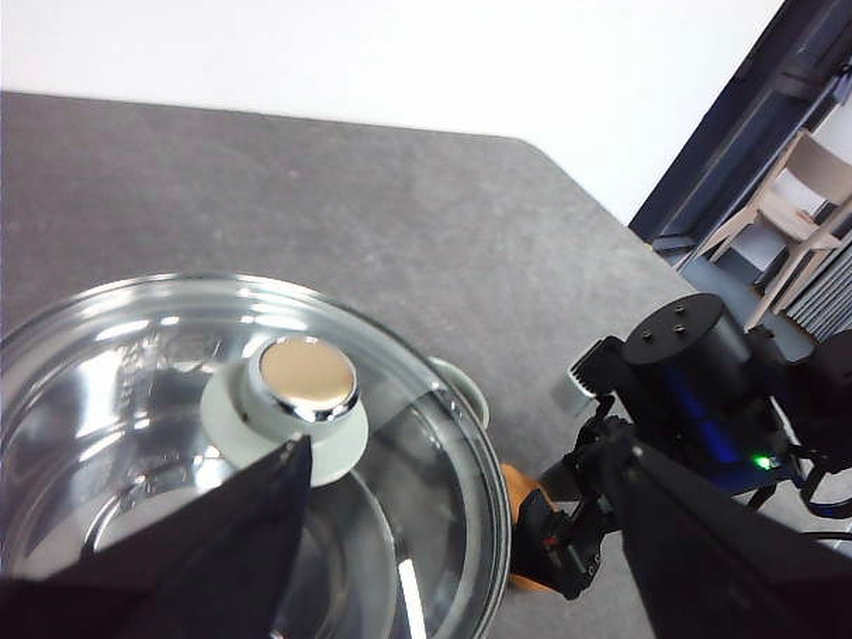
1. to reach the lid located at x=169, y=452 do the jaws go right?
no
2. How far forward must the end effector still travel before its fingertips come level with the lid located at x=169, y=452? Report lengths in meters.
0.182m
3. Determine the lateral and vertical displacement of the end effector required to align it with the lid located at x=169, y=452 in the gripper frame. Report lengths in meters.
0.155m left, 0.112m down
